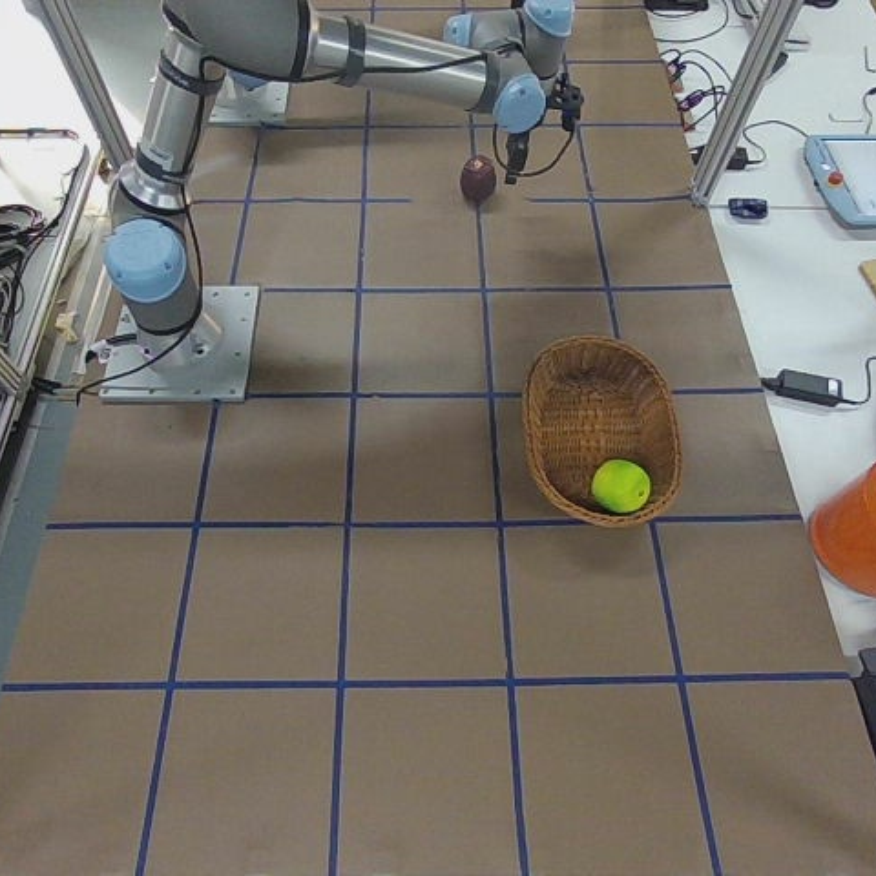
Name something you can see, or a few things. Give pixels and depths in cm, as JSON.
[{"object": "green apple", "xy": [621, 486], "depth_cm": 98.9}, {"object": "black power adapter", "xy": [796, 385], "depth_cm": 125.3}, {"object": "aluminium frame post", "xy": [772, 37], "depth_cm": 109.9}, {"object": "blue teach pendant tablet", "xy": [865, 183], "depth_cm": 151.6}]
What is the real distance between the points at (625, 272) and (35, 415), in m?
1.779
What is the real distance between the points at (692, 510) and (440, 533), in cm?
40.2
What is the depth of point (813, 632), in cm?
97.5
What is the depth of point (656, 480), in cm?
104.5
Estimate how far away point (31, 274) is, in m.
2.182
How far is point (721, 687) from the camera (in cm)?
93.8
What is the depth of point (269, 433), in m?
1.147
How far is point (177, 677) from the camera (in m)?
0.952
